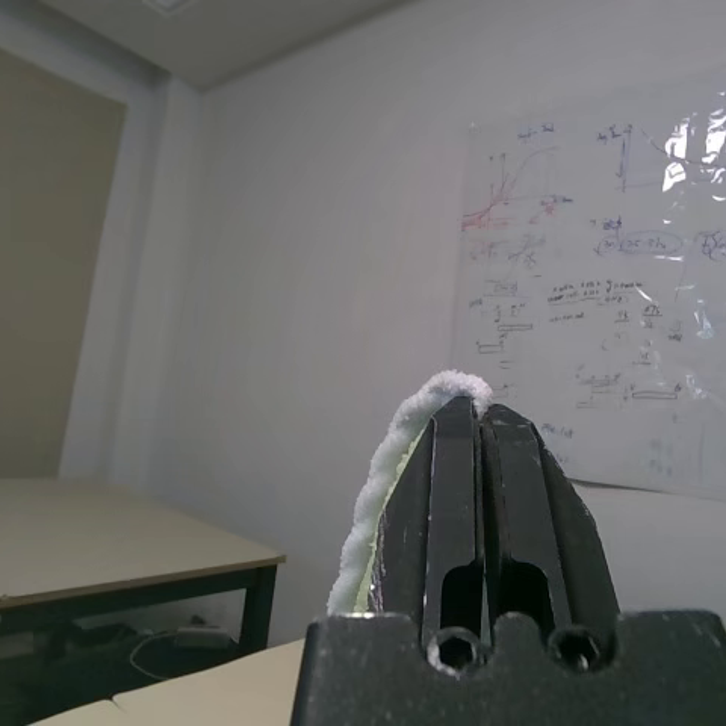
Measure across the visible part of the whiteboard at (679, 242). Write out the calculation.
Physical size ≈ 74.2 cm
Opposite edges: (679, 83), (679, 492)
Size in pixels = 492 - 83 = 409 px
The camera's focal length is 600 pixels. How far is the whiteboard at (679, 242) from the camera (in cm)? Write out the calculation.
Depth = focal length * physical size / size in pixels = 600 * 74.2 / 409 = 108.9 cm
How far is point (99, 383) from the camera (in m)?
2.10
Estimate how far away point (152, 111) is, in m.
2.17
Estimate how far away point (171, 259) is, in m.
2.16
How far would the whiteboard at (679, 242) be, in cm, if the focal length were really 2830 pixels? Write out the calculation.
Depth = focal length * physical size / size in pixels = 2830 * 74.2 / 409 = 513.4 cm
